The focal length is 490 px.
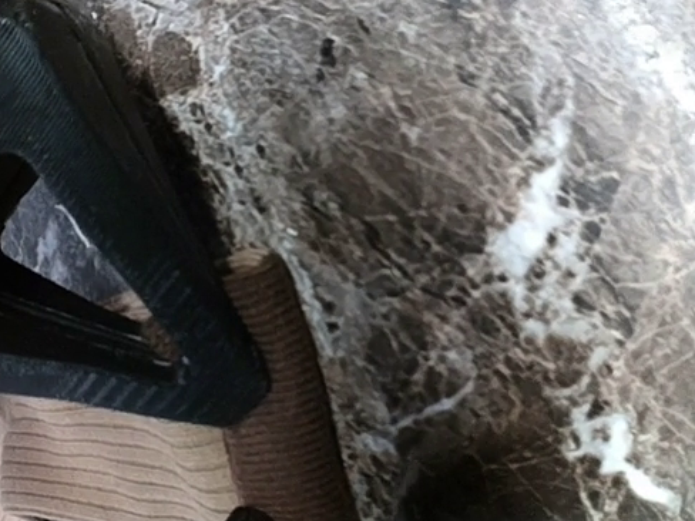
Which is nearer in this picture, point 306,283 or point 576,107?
point 576,107

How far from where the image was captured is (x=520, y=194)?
7.4 cm

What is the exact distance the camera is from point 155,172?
0.230 feet

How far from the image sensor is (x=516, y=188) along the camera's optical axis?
0.074 meters

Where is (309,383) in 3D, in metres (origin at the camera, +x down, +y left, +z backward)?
(0.024, 0.007, -0.093)

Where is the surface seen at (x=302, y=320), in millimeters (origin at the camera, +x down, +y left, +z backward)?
(12, 9, -93)

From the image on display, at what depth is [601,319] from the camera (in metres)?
0.073

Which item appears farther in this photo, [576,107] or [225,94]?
[225,94]

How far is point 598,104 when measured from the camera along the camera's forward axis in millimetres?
67

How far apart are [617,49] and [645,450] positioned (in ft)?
0.224

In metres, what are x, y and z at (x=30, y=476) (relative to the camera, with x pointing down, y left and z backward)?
(0.076, 0.110, -0.134)

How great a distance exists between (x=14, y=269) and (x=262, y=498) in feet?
0.231

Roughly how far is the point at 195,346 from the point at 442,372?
4.3 cm

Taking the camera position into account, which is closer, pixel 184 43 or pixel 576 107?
pixel 576 107

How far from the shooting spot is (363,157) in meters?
0.083

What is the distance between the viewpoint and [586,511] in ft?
0.259

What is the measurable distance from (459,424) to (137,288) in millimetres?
61

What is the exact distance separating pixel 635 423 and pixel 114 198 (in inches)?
3.57

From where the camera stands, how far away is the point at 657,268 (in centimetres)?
6.8

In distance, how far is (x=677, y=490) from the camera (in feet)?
0.234

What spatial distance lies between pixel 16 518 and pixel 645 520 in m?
0.253
